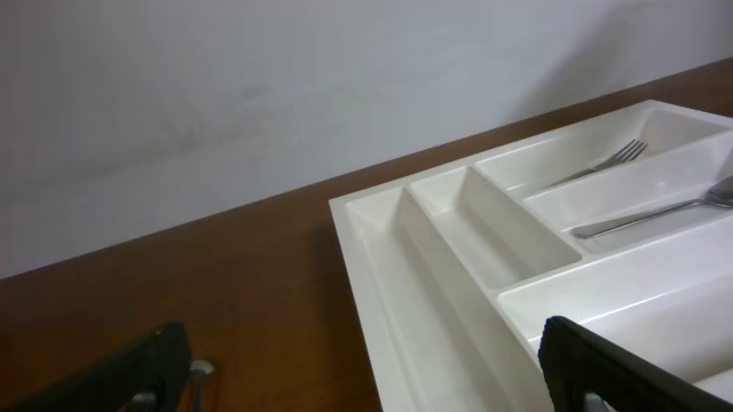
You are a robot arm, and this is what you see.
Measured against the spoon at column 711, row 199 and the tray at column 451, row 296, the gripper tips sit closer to the tray.
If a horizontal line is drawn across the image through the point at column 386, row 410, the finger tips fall above it.
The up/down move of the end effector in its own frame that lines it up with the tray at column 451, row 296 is 13.9 cm down.
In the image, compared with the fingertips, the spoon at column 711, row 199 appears higher.
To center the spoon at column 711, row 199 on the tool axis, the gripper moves 33.9 cm to the right and 8.1 cm down.
